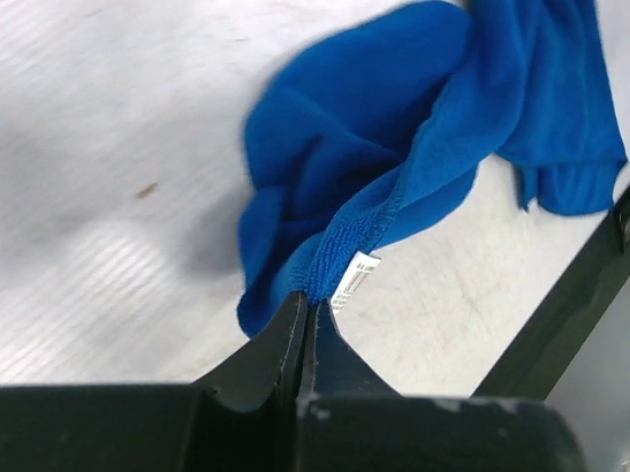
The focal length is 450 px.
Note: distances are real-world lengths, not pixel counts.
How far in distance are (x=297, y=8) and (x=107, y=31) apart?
9.9cm

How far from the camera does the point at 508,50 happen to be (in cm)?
30.8

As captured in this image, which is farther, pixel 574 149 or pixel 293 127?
pixel 574 149

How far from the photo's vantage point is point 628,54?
45.8 centimetres

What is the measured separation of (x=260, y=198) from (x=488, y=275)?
247 mm

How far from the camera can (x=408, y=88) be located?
0.286 meters

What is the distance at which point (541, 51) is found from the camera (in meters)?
0.342

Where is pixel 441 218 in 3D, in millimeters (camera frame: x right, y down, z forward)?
(92, -13, 328)

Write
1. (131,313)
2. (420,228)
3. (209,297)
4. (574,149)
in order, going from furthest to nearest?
(574,149), (420,228), (209,297), (131,313)

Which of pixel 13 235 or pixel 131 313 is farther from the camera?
pixel 131 313

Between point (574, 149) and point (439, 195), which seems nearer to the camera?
point (439, 195)

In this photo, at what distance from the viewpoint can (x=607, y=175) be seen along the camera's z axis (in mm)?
474

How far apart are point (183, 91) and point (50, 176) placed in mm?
72

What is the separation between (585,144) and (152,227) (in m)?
0.391

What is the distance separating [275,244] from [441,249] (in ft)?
0.540

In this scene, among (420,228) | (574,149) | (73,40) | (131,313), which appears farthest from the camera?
(574,149)

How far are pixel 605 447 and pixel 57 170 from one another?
2.767ft

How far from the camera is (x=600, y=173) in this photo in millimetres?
463

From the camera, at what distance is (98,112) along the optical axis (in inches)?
8.00

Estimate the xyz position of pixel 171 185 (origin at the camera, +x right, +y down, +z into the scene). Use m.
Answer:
(-0.072, -0.025, 0.228)

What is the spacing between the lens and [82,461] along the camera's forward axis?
0.097ft

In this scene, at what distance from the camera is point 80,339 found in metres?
0.218

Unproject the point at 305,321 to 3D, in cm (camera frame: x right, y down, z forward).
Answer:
(-0.2, 2.2, 11.5)
